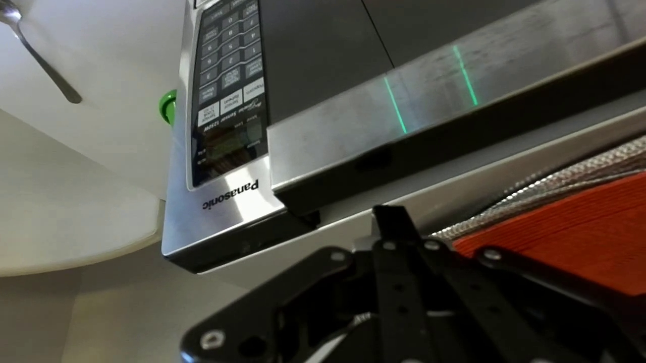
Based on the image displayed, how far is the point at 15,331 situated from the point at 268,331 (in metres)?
1.064

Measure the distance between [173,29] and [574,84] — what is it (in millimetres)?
405

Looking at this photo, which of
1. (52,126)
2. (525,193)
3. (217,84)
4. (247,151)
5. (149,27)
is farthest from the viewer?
(52,126)

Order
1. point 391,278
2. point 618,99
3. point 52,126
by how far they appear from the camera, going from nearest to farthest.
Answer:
1. point 391,278
2. point 618,99
3. point 52,126

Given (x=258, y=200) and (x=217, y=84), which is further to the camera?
(x=217, y=84)

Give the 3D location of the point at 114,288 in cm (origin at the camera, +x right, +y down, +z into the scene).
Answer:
(-54.8, 27.3, 96.5)

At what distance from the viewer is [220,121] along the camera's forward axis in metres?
0.250

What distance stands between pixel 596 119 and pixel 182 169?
231mm

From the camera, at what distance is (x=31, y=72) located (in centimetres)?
43.4

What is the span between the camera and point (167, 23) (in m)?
0.410

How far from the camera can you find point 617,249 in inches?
10.27

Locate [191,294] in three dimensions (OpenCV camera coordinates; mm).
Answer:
(-323, 269, 894)

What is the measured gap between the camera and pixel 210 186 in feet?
0.740

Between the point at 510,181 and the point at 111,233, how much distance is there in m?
0.701

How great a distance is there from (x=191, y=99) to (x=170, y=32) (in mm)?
191

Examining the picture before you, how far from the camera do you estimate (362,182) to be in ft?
0.587

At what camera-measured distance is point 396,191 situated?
0.191 metres

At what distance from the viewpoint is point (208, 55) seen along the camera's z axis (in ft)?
0.969

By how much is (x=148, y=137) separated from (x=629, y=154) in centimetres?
55.4

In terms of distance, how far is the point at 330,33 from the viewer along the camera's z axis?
21.9 cm

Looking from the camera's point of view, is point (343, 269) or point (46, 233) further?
point (46, 233)

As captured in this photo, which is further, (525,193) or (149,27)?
(149,27)

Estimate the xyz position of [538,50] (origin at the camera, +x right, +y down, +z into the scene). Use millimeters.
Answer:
(86, -54, 150)
